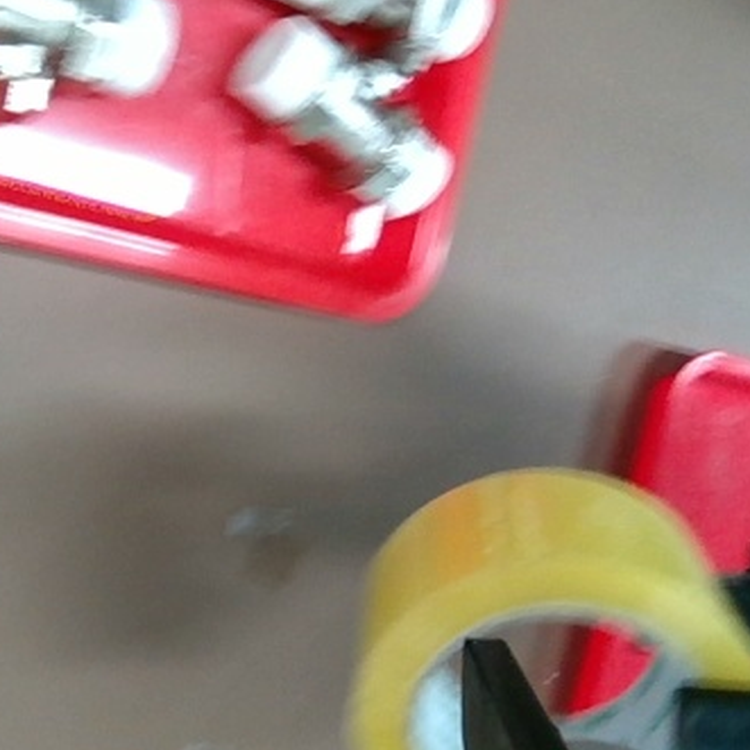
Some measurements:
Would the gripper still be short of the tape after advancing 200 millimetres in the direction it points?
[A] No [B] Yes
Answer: [A] No
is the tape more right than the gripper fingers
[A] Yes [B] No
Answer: [A] Yes
